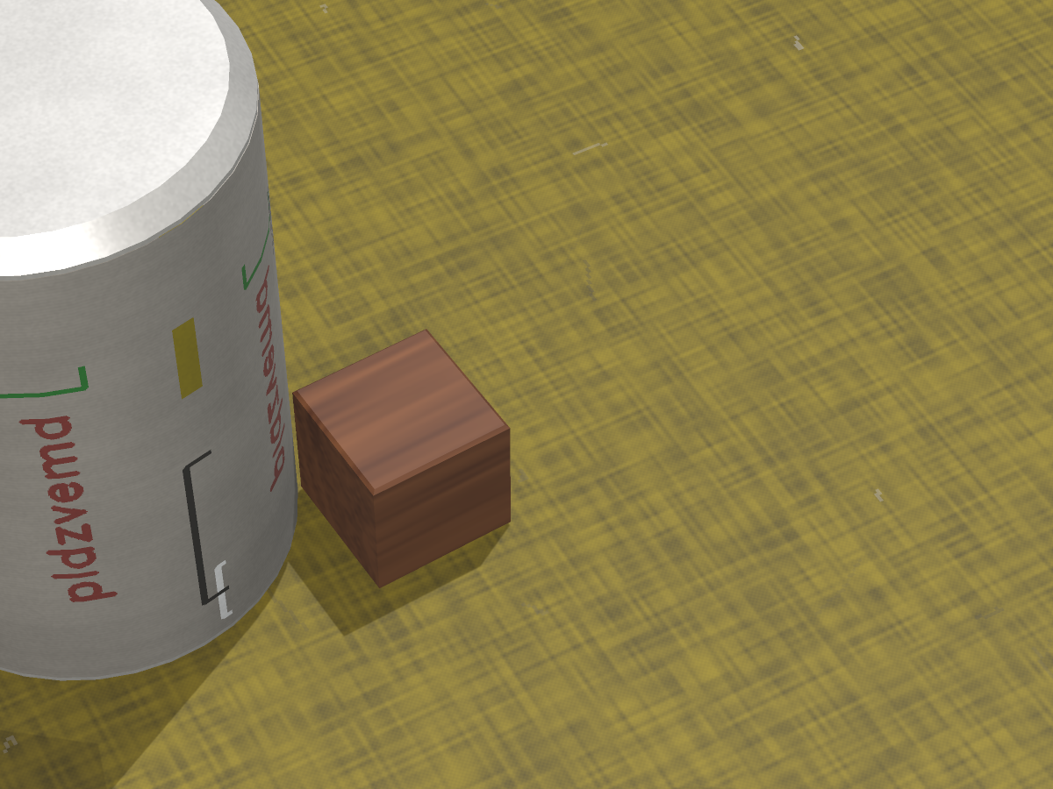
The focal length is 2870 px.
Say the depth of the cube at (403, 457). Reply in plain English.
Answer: The depth is 49.6cm.
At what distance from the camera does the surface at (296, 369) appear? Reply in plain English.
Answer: It's about 54.6cm away.
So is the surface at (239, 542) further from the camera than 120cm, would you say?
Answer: no
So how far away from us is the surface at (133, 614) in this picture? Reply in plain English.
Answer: Depth: 48.3cm.
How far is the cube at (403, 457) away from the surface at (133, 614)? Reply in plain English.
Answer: Estimated: 5.4cm.
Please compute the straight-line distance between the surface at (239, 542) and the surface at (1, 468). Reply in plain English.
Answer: Close to 5.2cm.
